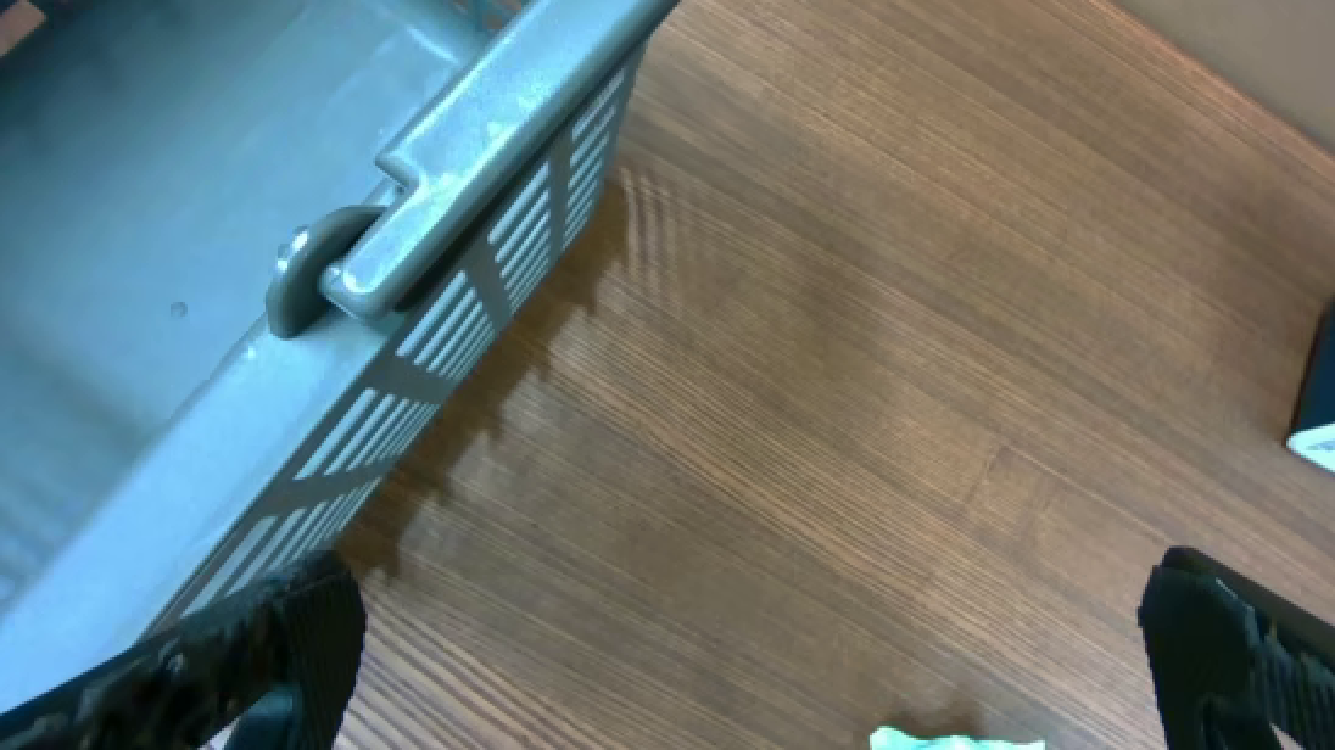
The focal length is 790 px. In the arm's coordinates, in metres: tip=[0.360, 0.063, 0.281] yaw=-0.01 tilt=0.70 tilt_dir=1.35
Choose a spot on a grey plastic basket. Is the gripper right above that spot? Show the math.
Grey plastic basket: pixel (244, 52)
Going straight down, the gripper lands at: (643, 521)
Error right in the picture ≈ -0.193 m
Error up in the picture ≈ 0.207 m
Picture right, in the arm's axes = (cos(yaw), sin(yaw)) = (cos(-0.01), sin(-0.01)) = (1.000, -0.010)
Picture up, in the arm's axes = (-sin(yaw), cos(yaw)) = (0.010, 1.000)
Move = error right × picture right + error up × picture up = -0.193 × (1.000, -0.010) + 0.207 × (0.010, 1.000) = (-0.191, 0.209) m
Target = tip + move = (0.360, 0.063) + (-0.191, 0.209) = (0.169, 0.272) m
Length of the move = √((-0.191)² + 0.209²) = 0.283 m
Lined up (within 0.02 m)? 0.283 ≥ 0.02, so no
